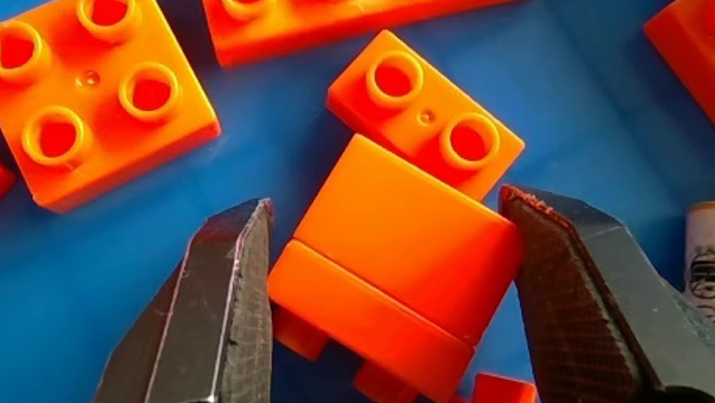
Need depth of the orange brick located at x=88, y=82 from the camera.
99 mm

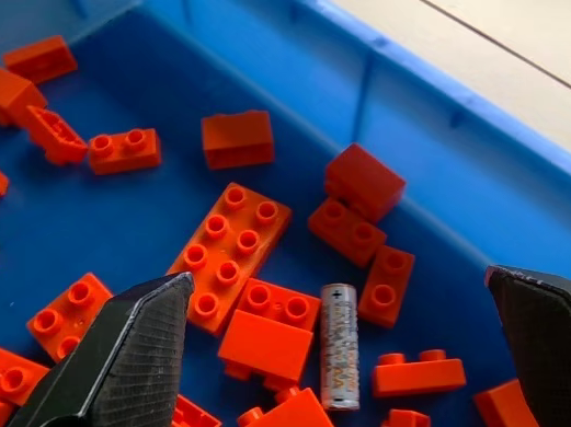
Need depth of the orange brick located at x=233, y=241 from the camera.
176 mm

